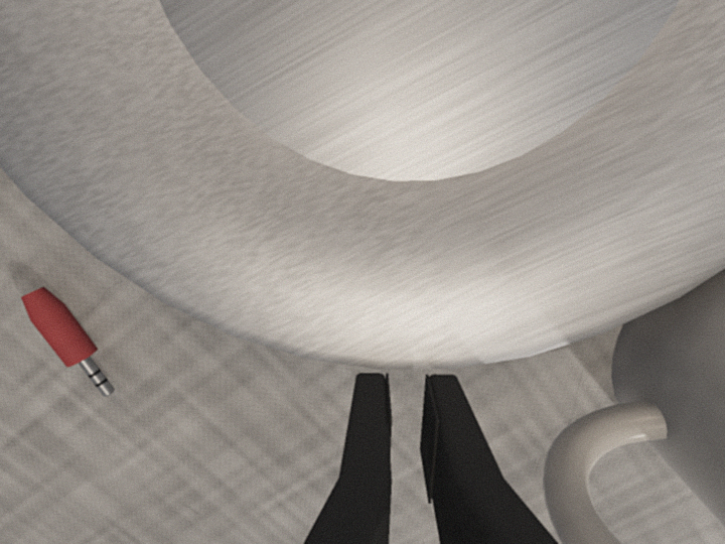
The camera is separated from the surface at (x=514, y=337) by 0.10 m.
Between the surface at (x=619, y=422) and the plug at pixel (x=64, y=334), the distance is 0.15 m.
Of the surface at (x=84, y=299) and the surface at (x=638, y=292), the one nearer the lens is the surface at (x=638, y=292).
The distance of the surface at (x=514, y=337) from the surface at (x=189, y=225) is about 0.09 m.
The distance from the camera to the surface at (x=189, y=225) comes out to 0.10 m.
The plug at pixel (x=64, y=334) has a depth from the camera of 0.11 m.
